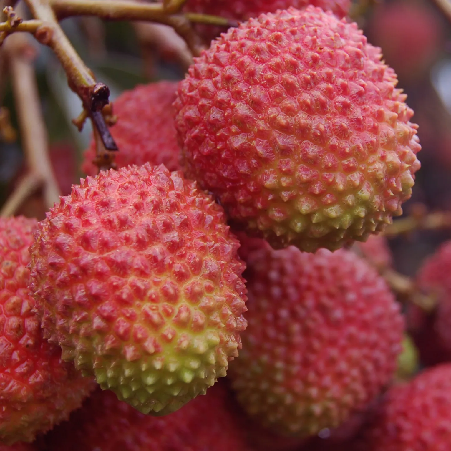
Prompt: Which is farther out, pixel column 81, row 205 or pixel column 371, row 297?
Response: pixel column 371, row 297

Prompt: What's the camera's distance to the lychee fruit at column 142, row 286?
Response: About 115 millimeters from the camera.

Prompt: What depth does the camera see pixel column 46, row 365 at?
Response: Pixel column 46, row 365 sits about 127 millimeters away.

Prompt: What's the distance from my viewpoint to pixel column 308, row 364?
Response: Estimated at 153 millimeters.

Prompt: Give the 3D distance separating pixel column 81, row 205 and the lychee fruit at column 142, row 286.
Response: Close to 16 millimeters.

